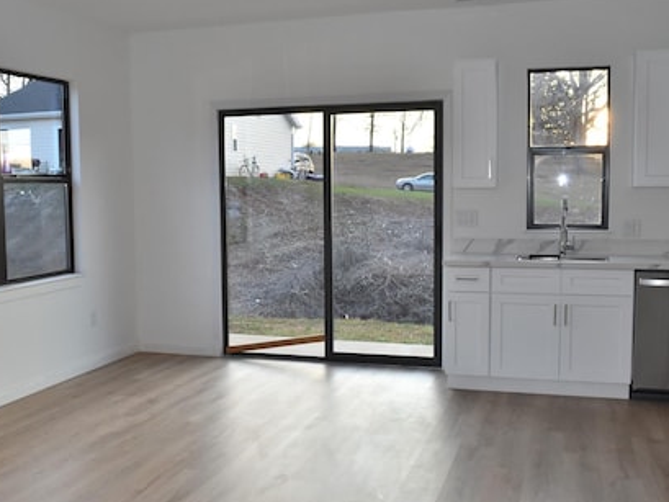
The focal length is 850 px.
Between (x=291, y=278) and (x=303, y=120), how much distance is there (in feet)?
4.13

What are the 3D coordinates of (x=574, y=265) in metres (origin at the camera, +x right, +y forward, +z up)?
(1.56, 5.65, -0.10)

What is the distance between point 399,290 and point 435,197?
76 centimetres

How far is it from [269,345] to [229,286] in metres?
0.59

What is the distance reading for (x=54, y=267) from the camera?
20.0ft

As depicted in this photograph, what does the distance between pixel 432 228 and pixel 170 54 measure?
100 inches

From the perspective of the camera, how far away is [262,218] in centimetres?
682

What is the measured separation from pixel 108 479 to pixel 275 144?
11.2 feet

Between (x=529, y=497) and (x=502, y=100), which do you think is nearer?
(x=529, y=497)

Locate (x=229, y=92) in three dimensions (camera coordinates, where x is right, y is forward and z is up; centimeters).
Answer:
(-84, 672, 127)

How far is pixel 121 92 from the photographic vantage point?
6825 mm

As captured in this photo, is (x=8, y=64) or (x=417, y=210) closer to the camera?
(x=8, y=64)

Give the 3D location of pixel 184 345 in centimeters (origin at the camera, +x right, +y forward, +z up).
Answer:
(-126, 701, -80)

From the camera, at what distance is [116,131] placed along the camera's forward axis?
6749mm

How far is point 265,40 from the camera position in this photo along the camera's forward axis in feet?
21.7

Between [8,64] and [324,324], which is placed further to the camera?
[324,324]

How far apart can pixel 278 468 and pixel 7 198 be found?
8.95 ft

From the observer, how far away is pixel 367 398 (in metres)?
5.56

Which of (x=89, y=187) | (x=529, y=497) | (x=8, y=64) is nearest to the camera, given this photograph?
(x=529, y=497)

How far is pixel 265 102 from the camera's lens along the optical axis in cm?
665

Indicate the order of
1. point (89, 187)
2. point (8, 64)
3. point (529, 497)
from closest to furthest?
1. point (529, 497)
2. point (8, 64)
3. point (89, 187)

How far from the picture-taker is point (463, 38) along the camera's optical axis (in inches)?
245

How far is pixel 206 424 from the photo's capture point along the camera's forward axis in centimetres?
494
